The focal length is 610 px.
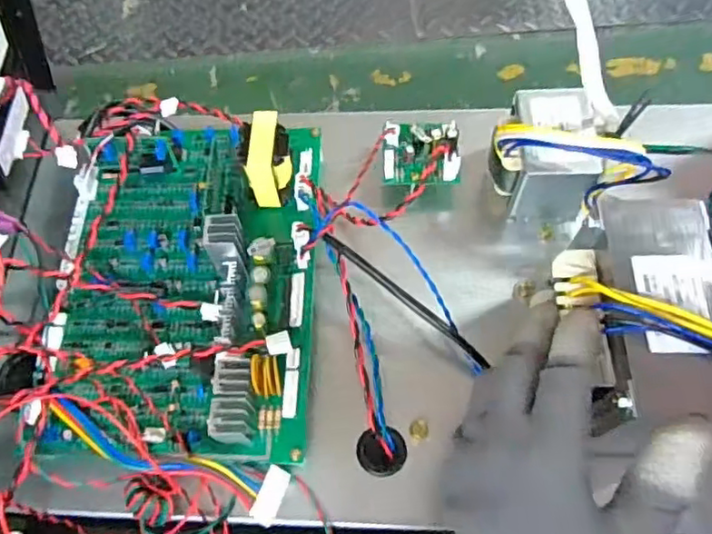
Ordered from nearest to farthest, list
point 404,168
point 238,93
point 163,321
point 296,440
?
point 296,440 < point 163,321 < point 404,168 < point 238,93

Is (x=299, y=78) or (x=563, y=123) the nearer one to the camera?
(x=563, y=123)

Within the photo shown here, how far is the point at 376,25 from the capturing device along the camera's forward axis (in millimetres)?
1064

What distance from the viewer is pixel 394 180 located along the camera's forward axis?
43.4cm

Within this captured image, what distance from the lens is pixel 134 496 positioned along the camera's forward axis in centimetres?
34.1

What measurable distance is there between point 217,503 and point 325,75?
820 millimetres

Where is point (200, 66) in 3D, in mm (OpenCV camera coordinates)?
(-274, -351, 1056)

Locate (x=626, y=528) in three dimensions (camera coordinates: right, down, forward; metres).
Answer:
(0.104, 0.101, 0.241)

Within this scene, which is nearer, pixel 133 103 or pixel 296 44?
pixel 133 103

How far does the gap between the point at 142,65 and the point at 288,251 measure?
81.5 cm

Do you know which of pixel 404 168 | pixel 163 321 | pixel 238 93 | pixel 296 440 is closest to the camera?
pixel 296 440

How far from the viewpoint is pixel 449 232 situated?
1.509ft

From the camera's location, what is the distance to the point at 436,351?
15.83 inches

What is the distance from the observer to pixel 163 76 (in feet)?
3.470

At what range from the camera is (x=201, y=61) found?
3.493 ft

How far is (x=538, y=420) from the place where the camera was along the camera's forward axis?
265 mm

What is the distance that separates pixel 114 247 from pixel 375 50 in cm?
74.1

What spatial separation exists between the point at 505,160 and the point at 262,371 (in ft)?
0.688

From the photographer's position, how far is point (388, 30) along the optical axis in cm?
105.8

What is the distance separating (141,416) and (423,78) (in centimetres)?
80.1

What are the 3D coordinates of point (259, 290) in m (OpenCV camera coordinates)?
(-0.060, 0.014, 0.377)

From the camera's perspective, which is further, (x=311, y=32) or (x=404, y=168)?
(x=311, y=32)

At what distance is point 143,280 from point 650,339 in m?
0.306
